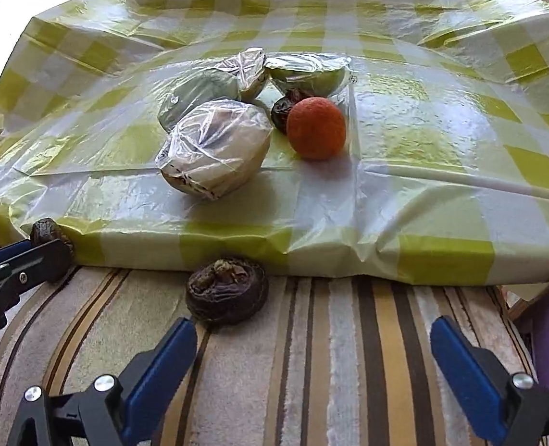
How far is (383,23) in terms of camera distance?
420 millimetres

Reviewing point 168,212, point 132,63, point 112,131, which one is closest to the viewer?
point 168,212

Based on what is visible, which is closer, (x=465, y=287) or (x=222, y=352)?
(x=222, y=352)

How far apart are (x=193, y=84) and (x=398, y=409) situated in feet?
0.764

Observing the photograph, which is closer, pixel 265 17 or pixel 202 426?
pixel 202 426

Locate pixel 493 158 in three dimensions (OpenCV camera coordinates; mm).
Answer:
(164, -52, 177)

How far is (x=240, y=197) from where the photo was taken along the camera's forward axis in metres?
0.167

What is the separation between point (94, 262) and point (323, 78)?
7.90 inches

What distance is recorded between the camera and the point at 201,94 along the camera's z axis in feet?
0.636

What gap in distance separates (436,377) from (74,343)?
171 mm

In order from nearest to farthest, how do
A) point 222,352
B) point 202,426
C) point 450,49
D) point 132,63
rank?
point 202,426, point 222,352, point 450,49, point 132,63

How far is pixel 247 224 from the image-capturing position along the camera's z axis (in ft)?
0.502

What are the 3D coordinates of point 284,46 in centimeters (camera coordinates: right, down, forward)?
(0.7, -25.0, 36.8)

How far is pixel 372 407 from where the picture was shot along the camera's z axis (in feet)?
0.298

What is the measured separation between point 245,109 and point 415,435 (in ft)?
0.584

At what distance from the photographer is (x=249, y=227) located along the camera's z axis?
151 millimetres

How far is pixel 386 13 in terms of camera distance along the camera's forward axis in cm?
42.6

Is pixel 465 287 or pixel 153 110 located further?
pixel 153 110

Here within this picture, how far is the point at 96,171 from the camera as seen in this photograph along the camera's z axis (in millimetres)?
206

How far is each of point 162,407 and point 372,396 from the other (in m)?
0.076

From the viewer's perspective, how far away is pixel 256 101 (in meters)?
0.246

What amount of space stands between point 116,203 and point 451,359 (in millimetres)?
201

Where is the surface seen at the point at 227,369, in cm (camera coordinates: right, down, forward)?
(-2.1, 5.9, 10.9)
